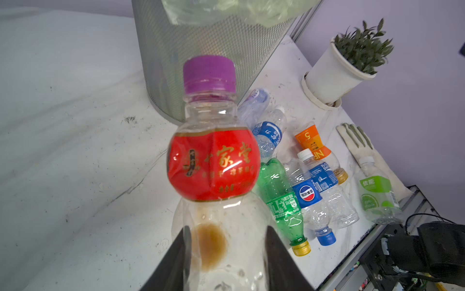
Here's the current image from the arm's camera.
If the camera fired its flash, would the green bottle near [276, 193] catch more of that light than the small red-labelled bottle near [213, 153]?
no
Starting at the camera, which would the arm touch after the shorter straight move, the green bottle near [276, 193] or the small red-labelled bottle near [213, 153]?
the small red-labelled bottle
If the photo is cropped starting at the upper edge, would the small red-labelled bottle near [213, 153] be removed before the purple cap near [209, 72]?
no
